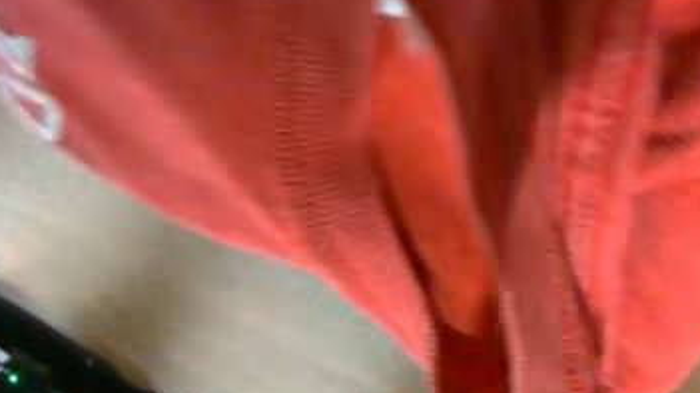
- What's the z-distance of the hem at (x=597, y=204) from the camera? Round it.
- 14 cm, roughly.
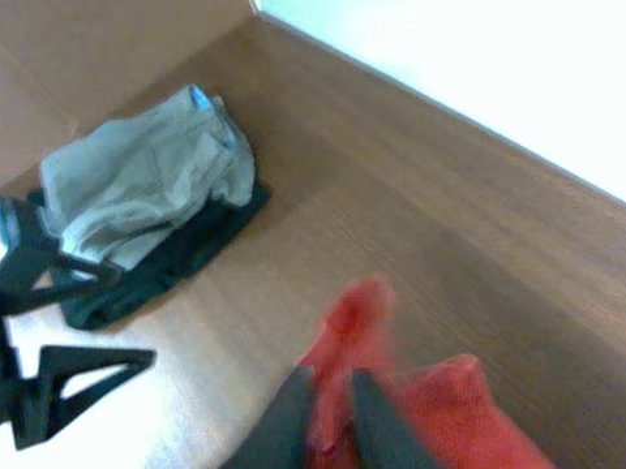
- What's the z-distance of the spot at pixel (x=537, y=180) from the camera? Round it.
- 48 cm, roughly.
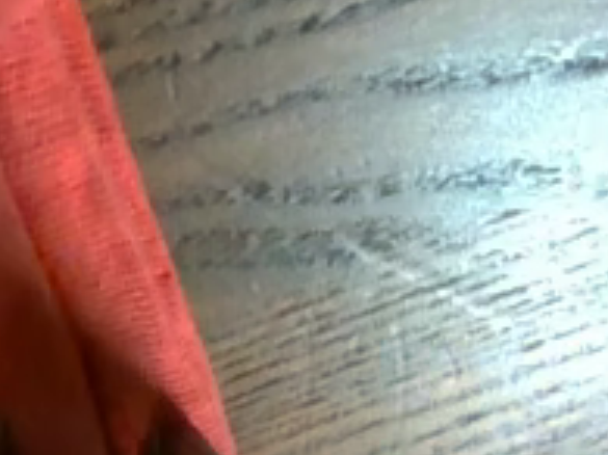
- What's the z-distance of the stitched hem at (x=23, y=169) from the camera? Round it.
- 8 cm, roughly.
